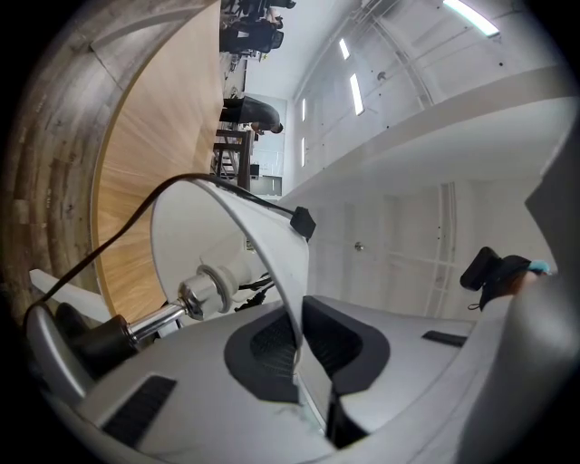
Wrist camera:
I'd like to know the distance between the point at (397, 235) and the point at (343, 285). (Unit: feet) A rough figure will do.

~7 feet

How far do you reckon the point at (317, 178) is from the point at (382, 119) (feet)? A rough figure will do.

Around 7 feet.

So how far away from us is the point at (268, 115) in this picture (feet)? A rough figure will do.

Roughly 6 feet from the viewpoint.

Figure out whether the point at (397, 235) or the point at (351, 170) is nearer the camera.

The point at (351, 170) is in front.

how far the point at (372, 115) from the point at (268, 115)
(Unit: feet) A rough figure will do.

The distance is about 8 feet.

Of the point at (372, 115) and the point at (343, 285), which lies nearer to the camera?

That's the point at (372, 115).

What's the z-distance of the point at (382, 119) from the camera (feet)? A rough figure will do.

Looks like 7 feet.

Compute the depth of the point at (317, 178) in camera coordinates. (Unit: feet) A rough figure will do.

Looks like 8 feet.

